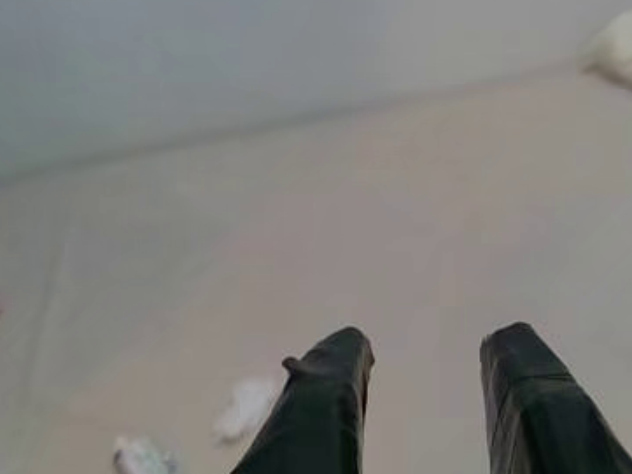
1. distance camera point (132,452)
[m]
0.606 m.
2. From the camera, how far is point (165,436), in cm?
The depth is 62.6 cm.
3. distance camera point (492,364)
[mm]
Somewhere near 93 mm.
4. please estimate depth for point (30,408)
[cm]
Estimated at 69.4 cm.
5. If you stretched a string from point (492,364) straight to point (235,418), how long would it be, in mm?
They're about 560 mm apart.
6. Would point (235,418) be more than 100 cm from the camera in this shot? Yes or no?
No.
